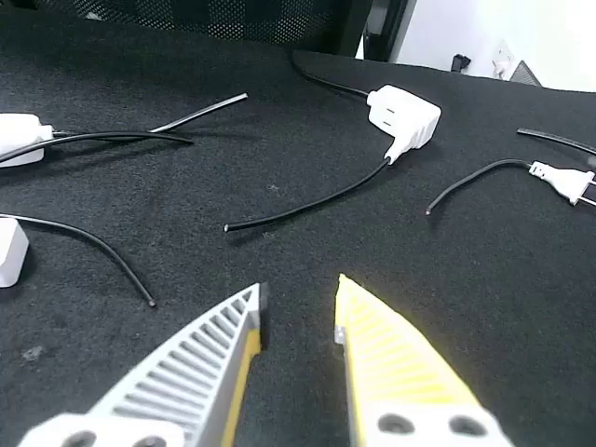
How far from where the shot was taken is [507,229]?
27.0 centimetres

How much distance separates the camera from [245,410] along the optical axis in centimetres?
17.7

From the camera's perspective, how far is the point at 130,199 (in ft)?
0.81

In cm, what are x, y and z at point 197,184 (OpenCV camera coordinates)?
(-5.6, -2.1, 26.1)

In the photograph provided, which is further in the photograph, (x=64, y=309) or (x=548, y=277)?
(x=548, y=277)

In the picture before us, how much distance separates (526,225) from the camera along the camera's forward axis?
0.28 metres

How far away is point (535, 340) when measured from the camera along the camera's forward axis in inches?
8.59

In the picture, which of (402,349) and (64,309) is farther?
(64,309)

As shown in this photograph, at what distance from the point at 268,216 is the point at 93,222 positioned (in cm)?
9.6

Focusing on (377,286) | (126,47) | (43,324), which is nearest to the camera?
(43,324)

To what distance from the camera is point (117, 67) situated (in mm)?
335

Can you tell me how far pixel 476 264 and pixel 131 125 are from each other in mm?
239

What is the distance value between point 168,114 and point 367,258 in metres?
0.18

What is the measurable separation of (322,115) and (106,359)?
227 mm

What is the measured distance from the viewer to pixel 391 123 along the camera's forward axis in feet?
1.03

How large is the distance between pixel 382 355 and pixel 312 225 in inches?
6.13

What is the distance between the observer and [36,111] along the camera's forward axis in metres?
0.29

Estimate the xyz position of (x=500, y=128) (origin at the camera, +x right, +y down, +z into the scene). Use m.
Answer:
(0.174, -0.074, 0.348)

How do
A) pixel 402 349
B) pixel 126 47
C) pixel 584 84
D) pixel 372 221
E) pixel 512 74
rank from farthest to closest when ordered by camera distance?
pixel 512 74 → pixel 584 84 → pixel 126 47 → pixel 372 221 → pixel 402 349

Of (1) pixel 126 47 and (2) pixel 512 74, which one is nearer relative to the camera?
(1) pixel 126 47

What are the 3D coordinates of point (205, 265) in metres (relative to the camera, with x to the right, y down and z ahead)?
(-0.044, 0.025, 0.222)

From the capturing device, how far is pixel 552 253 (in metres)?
0.26

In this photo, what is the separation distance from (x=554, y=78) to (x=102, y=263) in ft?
4.24
